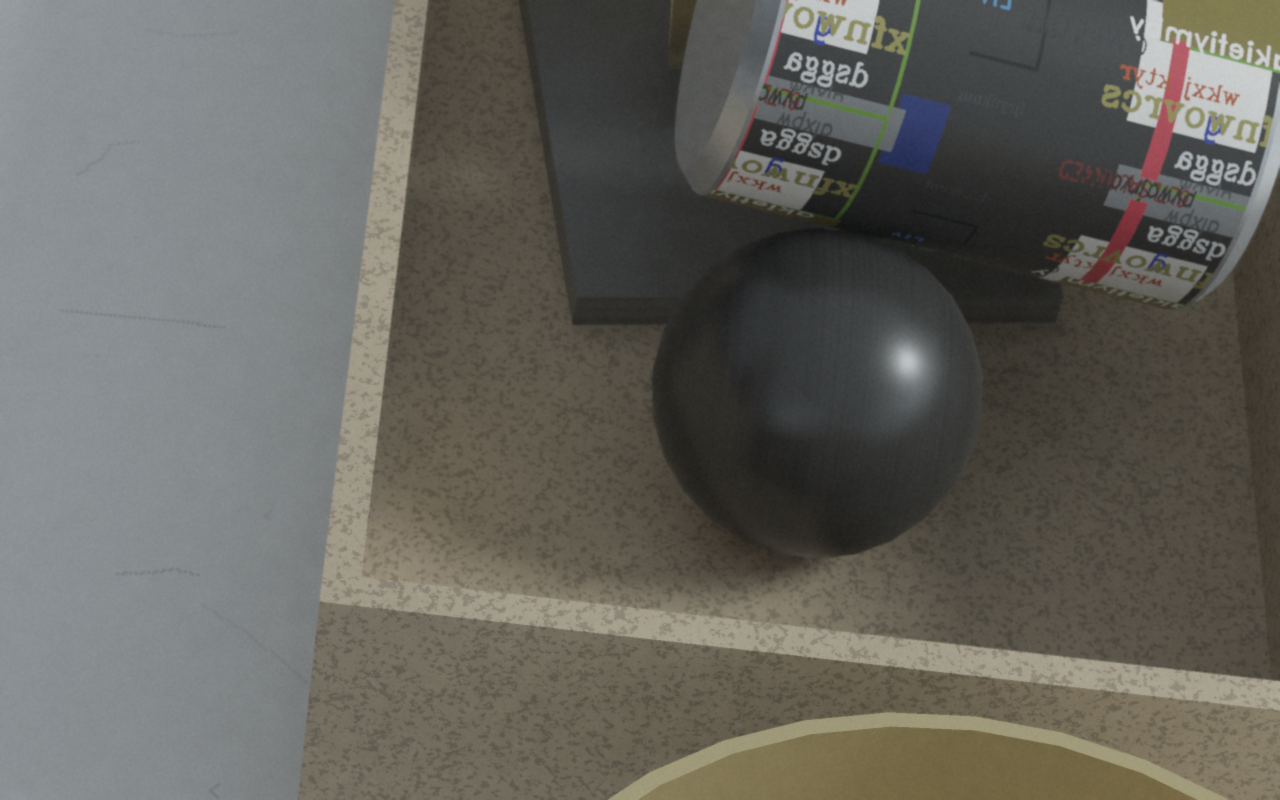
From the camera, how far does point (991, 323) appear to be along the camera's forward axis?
2.809 ft

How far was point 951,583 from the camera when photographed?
802mm

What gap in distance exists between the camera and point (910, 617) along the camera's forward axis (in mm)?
794

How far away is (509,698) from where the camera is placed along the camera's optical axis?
27.57 inches

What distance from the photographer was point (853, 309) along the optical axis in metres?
0.760

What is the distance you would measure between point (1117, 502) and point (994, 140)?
10.2cm

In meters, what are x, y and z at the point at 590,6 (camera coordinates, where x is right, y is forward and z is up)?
(-0.011, 0.899, 0.091)

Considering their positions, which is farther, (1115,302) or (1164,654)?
(1115,302)

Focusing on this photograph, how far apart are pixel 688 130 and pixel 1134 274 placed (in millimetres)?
94

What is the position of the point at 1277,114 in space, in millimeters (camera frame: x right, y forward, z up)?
(125, 766, 56)

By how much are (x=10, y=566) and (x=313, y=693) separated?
0.102 metres

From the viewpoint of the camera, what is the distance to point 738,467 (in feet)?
2.503

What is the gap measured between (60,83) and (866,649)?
0.902 feet

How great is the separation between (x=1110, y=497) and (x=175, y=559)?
19.7cm

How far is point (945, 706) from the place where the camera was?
2.288 feet

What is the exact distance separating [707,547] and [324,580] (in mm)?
133

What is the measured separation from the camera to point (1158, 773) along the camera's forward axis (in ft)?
2.149

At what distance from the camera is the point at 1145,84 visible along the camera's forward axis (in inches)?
29.94

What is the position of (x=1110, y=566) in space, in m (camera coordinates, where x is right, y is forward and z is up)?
(0.098, 0.811, -0.035)

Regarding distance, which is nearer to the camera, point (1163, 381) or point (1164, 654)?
point (1164, 654)
